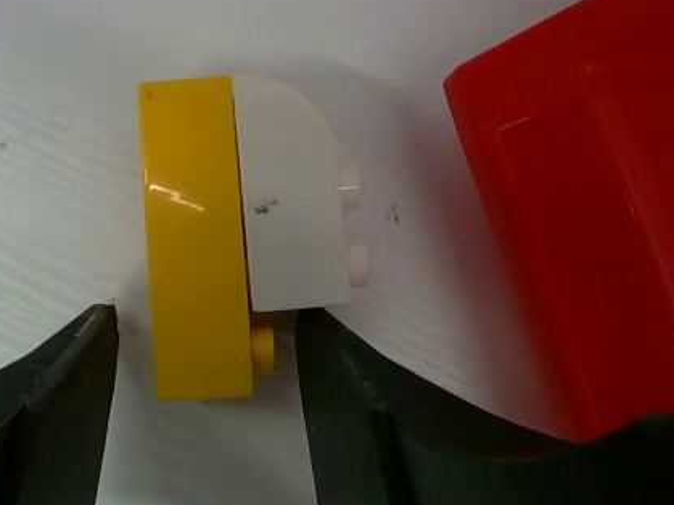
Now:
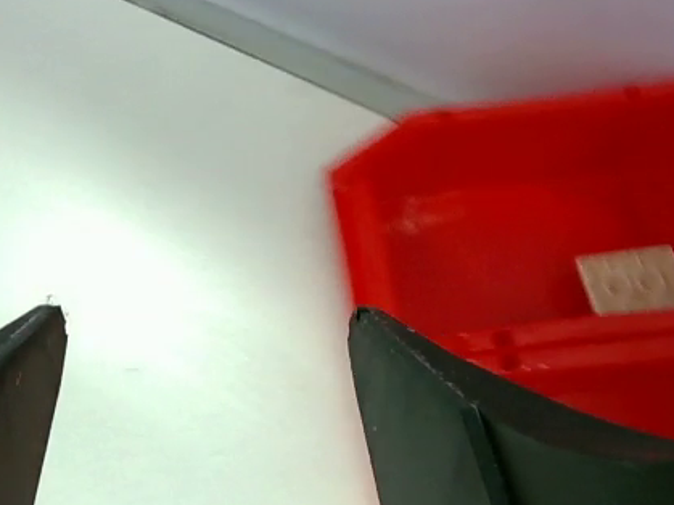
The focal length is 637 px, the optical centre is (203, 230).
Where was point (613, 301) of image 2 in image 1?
out of view
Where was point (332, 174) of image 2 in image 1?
[476, 89]
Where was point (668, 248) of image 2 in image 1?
out of view
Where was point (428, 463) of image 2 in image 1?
on the gripper
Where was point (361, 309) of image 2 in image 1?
on the gripper
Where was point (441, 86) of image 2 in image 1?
out of view
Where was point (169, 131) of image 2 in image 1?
out of view
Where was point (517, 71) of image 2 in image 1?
out of view
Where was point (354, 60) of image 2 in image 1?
out of view
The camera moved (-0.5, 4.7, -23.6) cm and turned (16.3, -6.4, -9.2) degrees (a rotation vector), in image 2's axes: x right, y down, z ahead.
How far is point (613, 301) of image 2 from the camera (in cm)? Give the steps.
Match in image 1: out of view, so can't triangulate
Estimated depth ≈ 31.0 cm
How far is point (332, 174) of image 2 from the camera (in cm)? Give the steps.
Match in image 1: (476, 89)
Lens distortion: small
Corrected for the turn = (476, 89) rotated by (-16.3, 6.4, 9.2) degrees = (566, 322)
Parallax in x = 566 - 332 = 234 px
Pixels from centre = 566 - 203 = 363 px
Depth = (focal length · move right - pixels from centre · move ahead) / parallax = (637 · (-0.5) - 363 · (-23.6)) / 234 = (-318.5 - (-8566.8)) / 234 = 8248.3 / 234 = 35.2 cm
